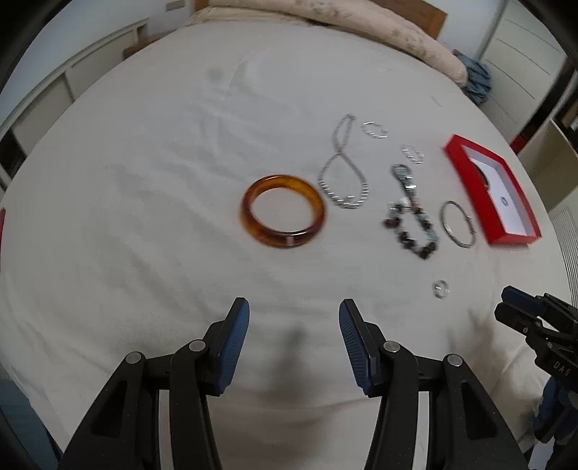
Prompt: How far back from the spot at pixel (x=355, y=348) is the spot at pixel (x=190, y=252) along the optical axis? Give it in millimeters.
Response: 95 mm

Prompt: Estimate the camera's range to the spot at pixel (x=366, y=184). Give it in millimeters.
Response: 235 mm

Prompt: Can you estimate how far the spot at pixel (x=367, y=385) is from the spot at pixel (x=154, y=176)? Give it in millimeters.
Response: 260 mm

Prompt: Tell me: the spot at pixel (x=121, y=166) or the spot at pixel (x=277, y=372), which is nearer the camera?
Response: the spot at pixel (x=277, y=372)

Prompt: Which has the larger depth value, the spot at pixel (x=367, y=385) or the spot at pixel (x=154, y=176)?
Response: the spot at pixel (x=154, y=176)

